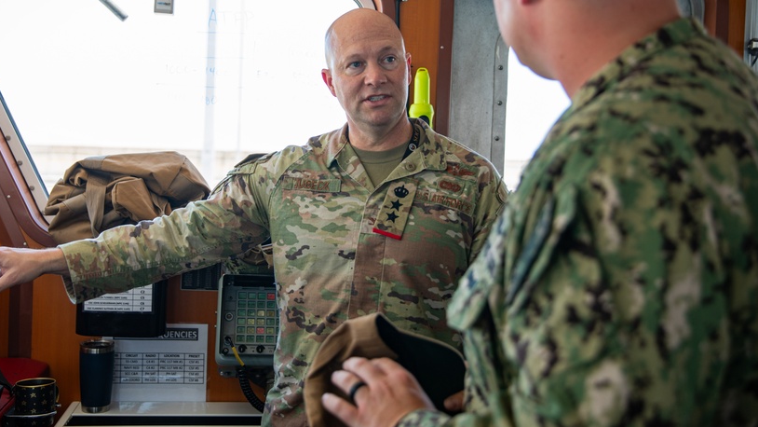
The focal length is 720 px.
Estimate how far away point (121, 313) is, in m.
2.605
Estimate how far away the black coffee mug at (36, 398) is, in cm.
224.2
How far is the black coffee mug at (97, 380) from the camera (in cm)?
255.7
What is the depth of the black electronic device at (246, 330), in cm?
256.8
